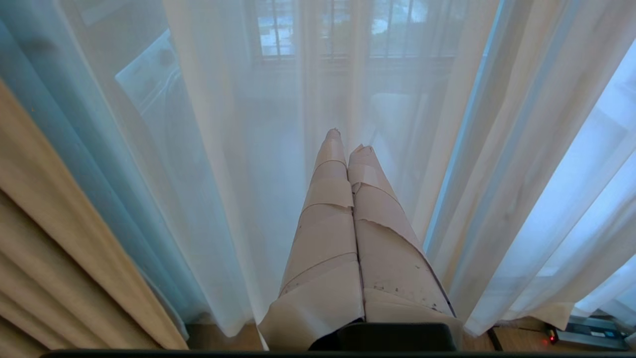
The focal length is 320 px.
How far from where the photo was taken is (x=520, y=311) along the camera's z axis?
1.091m

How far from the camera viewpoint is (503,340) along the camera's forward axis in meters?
1.095

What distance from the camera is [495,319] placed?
1075 millimetres

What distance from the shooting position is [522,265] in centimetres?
92.2

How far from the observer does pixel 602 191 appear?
2.429 feet

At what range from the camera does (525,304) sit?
3.500 ft

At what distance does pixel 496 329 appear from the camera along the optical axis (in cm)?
112.8

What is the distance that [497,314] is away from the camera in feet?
3.513
